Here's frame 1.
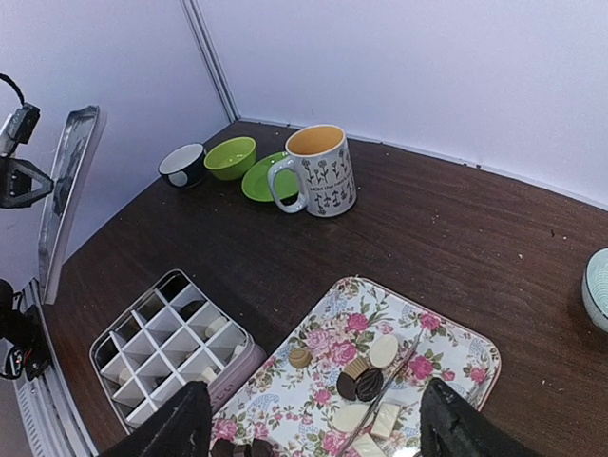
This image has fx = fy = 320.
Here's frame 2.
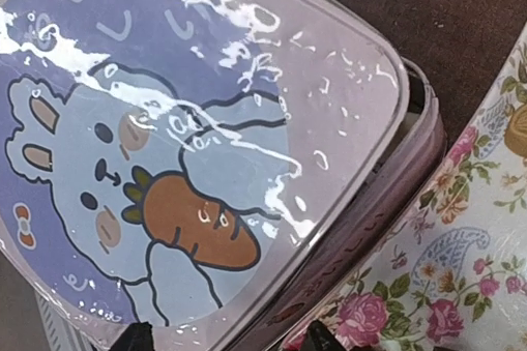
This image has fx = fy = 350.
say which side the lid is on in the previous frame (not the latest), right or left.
Left.
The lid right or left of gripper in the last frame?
Left.
